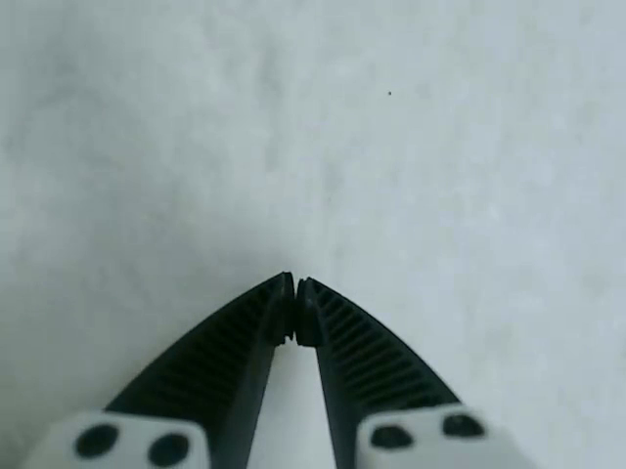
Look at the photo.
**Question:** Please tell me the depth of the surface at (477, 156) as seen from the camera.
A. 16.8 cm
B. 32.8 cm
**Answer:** A. 16.8 cm

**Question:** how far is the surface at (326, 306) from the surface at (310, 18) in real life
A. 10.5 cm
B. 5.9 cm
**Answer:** A. 10.5 cm

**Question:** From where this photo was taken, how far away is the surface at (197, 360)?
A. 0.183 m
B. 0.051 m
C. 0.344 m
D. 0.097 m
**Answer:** D. 0.097 m

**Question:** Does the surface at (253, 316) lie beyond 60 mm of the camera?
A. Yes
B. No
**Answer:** A. Yes

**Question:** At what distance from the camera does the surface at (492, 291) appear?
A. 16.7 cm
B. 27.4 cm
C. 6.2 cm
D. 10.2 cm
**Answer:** A. 16.7 cm

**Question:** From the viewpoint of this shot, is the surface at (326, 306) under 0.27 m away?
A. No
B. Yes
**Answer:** B. Yes

